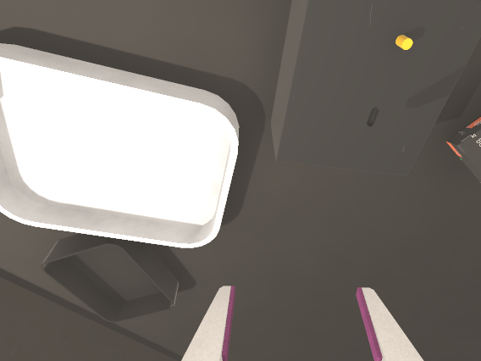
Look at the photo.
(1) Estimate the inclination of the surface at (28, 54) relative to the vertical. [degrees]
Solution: about 0 degrees
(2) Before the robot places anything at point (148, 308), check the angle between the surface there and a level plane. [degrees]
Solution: about 90 degrees
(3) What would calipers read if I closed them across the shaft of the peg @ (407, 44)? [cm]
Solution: about 0.5 centimeters
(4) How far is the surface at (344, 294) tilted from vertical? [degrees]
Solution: about 90 degrees
